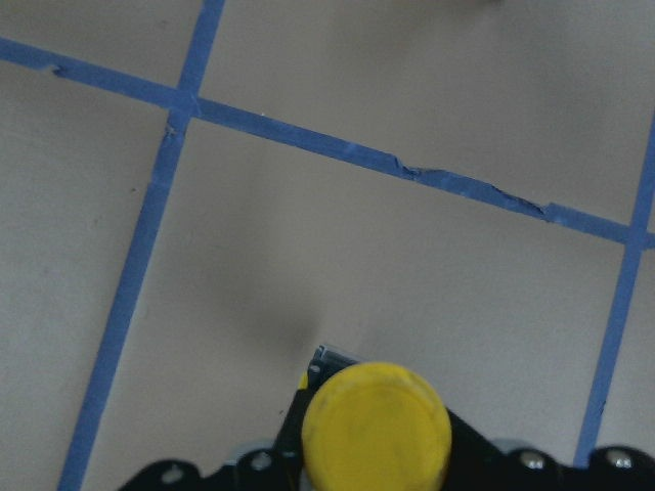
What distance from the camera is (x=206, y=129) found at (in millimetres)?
223

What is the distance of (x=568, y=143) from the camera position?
0.801 feet

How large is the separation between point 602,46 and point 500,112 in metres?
0.067

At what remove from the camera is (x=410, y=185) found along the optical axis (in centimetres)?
23.4

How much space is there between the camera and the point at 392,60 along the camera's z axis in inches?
9.22

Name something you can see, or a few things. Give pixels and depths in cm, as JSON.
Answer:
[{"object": "yellow button", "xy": [378, 427], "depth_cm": 11.5}]

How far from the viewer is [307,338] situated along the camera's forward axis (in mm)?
228

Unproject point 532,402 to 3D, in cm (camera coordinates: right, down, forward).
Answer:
(10.3, 7.9, 24.0)

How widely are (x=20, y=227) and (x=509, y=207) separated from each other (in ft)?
0.758

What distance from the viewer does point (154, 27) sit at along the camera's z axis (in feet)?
0.727

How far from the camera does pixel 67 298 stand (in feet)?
0.707

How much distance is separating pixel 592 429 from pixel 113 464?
0.235 meters

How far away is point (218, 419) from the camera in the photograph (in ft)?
0.730

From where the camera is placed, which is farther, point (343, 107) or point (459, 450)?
point (343, 107)

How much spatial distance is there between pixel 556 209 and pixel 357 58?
0.126m

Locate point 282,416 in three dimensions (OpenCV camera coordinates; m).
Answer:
(-0.022, 0.081, 0.226)

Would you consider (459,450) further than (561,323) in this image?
No

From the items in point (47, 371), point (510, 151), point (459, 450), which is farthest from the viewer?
point (510, 151)
